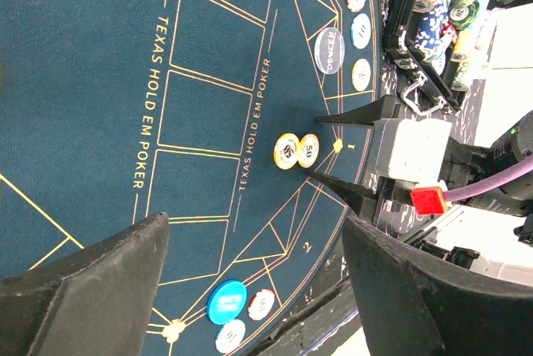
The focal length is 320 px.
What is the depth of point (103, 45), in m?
0.22
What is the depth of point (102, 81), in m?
0.22
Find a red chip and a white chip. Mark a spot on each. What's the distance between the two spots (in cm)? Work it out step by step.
Red chip: at (454, 33), depth ≈ 54.2 cm
White chip: at (261, 305), depth ≈ 39.3 cm
Offset across the image ≈ 52.1 cm
Depth offset = 54.2 - 39.3 = 14.9 cm
Total distance = sqrt(offset across the image^2 + depth offset^2) = sqrt(52.1^2 + 14.9^2) = 54.2 cm
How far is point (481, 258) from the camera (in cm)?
62.4
